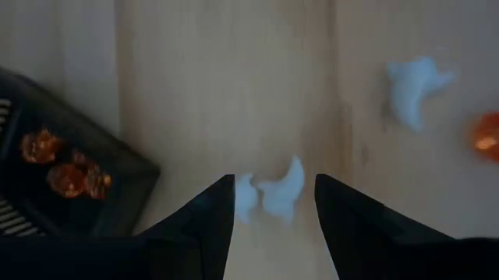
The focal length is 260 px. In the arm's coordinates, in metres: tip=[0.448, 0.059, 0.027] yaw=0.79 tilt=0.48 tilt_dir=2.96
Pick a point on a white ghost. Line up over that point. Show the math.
White ghost: at (284, 189)
Going straight down, the gripper lands at: (285, 176)
Gap right in the image ≈ 0.000 m
Gap up in the image ≈ -0.007 m
Image right, in the arm's axes = (cos(yaw), sin(yaw)) = (cos(0.79), sin(0.79)) = (0.704, 0.710)
Image up, in the arm's axes = (-sin(yaw), cos(yaw)) = (-0.710, 0.704)
Move = gap right * image right + gap up * image up = 0.000 * (0.704, 0.710) + (-0.007) * (-0.710, 0.704) = (0.005, -0.005) m
New position = tip + move = (0.448, 0.059) + (0.005, -0.005) = (0.453, 0.054) m
Distance to move = sqrt(0.005^2 + (-0.005)^2) = 0.007 m
Lined up already (within 0.02 m)? 0.007 < 0.02, so yes
